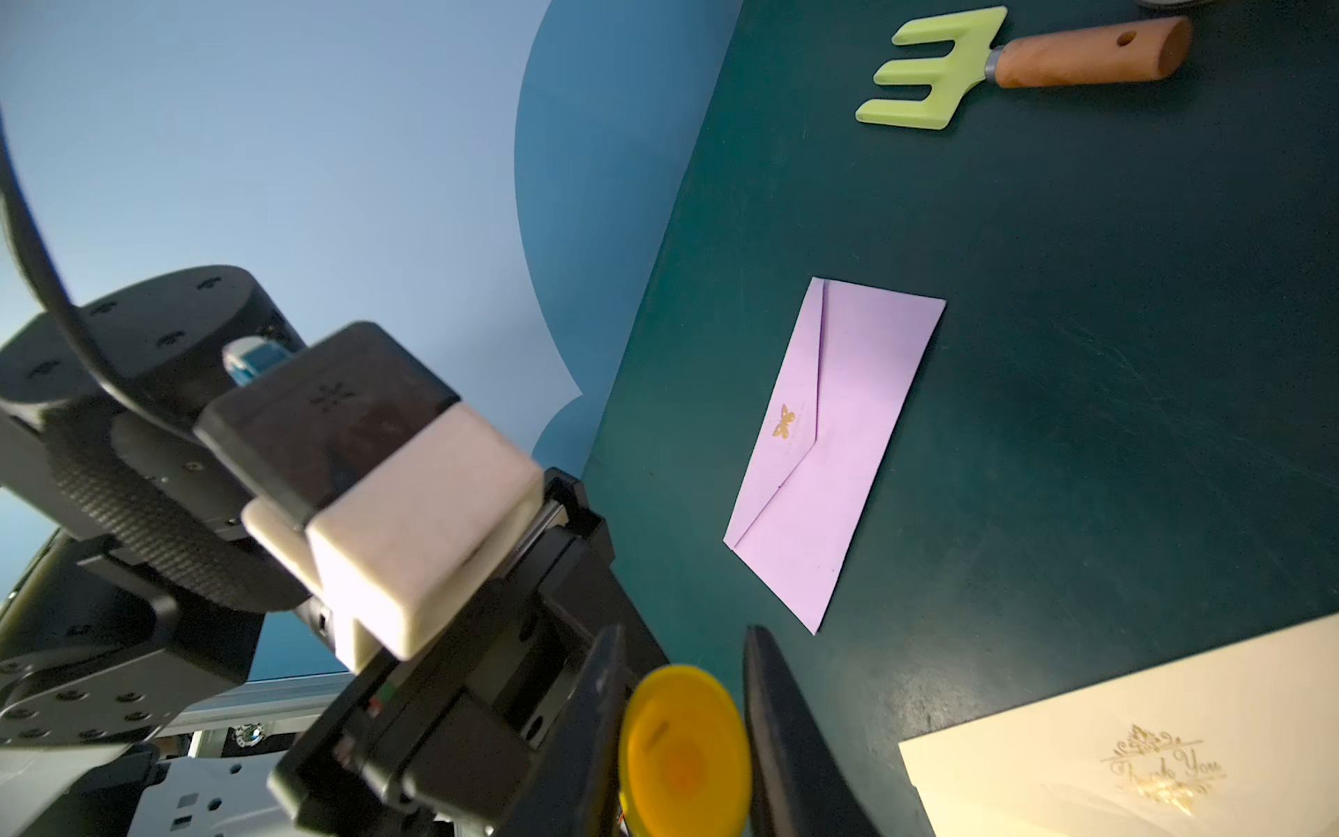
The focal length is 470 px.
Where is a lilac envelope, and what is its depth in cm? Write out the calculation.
Location: (862, 333)
Opposite edges: (764, 582), (879, 289)
Size in the image = √((879 - 764)² + (582 - 289)²) = 315 px
True size ≈ 22.0 cm
Distance = focal length · true size / size in the image = 470 · 22.0 / 315 = 32.8 cm
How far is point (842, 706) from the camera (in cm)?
29.5
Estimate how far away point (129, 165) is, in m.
0.391
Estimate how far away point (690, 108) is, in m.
0.576
